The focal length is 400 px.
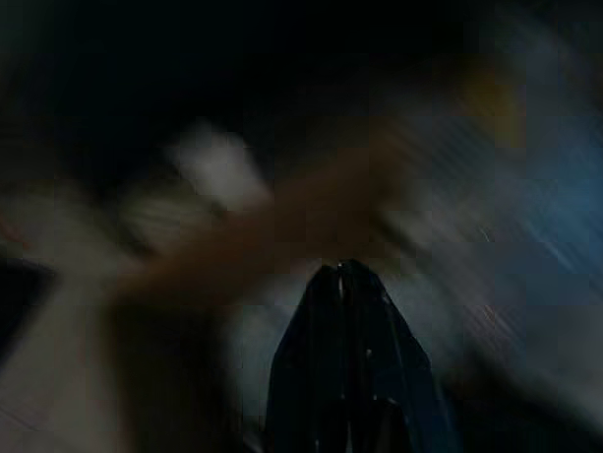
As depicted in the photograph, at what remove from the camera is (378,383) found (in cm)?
6.8

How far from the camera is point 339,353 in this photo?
75mm

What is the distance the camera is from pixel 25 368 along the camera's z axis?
0.84 meters

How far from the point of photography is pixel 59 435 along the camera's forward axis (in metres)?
0.81

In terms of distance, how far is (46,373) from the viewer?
83.2 cm

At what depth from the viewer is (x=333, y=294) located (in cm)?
9.0

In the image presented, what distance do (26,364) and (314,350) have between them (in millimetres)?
995

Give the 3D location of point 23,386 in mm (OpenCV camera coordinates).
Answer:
(-571, 328, 837)

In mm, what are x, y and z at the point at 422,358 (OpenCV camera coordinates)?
(23, 25, 76)

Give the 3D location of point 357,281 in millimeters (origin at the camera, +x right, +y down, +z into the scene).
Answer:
(13, 13, 93)

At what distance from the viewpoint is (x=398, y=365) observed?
0.235ft

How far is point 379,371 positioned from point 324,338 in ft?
0.04

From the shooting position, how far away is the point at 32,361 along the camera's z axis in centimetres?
84.1

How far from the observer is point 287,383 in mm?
72
